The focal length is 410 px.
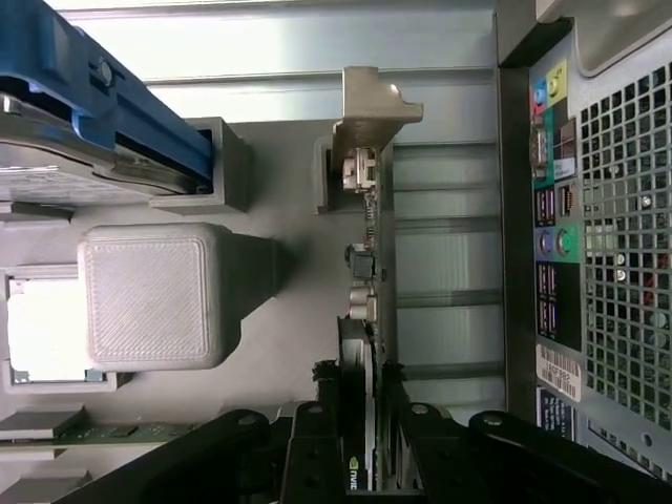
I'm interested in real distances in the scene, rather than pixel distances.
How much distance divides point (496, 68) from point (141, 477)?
22.2cm

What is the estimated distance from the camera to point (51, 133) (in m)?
0.089

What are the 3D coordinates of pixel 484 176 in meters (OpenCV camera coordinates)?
(0.080, -0.043, 0.219)

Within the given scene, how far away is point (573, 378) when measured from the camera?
174mm

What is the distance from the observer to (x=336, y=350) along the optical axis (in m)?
0.217

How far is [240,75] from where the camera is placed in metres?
0.220

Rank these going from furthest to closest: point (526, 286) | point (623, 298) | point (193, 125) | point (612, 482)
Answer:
point (526, 286) → point (193, 125) → point (623, 298) → point (612, 482)

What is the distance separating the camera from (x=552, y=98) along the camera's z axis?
18.2 centimetres

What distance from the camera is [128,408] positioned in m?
0.218

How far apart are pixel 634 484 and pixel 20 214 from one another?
233mm

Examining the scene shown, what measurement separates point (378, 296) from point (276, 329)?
0.087 metres

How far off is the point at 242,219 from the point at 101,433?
12.9 centimetres

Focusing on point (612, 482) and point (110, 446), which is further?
point (110, 446)

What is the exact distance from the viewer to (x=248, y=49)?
0.721ft

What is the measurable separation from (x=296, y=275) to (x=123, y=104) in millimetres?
127

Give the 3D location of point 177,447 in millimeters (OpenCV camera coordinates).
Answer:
(-34, 41, 88)

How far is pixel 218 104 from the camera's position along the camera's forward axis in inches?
8.71

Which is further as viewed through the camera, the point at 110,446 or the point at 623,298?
the point at 110,446

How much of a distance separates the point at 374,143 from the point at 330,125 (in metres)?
0.094

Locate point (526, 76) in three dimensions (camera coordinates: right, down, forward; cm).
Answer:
(9.4, -8.8, 20.0)

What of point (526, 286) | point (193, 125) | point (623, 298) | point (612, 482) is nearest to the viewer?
point (612, 482)

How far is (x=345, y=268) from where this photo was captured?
0.216 metres

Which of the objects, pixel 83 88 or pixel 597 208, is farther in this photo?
pixel 597 208
